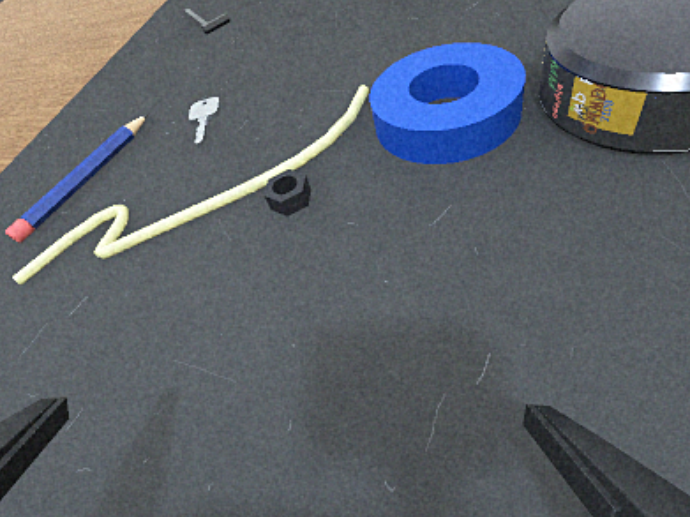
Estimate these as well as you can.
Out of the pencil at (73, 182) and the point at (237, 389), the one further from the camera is the pencil at (73, 182).
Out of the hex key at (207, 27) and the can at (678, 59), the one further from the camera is the hex key.
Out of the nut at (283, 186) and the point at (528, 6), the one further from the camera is the point at (528, 6).
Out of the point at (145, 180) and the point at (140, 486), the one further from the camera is the point at (145, 180).
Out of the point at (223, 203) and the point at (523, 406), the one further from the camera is the point at (223, 203).
